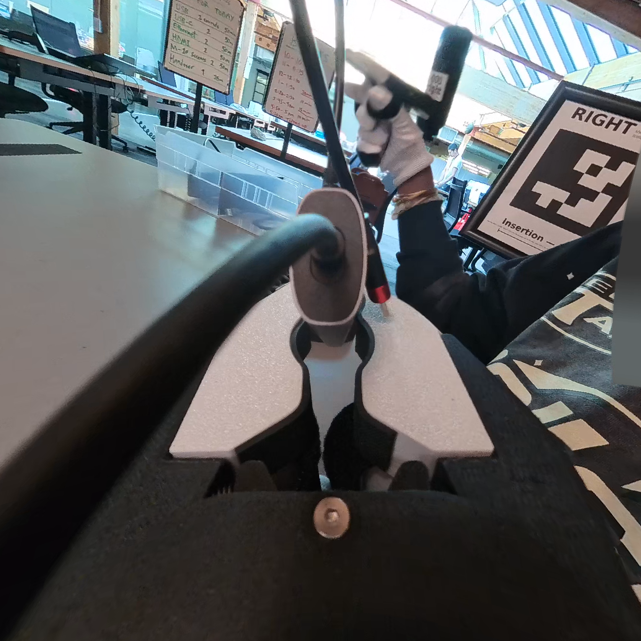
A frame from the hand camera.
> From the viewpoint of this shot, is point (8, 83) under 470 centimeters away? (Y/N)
Y
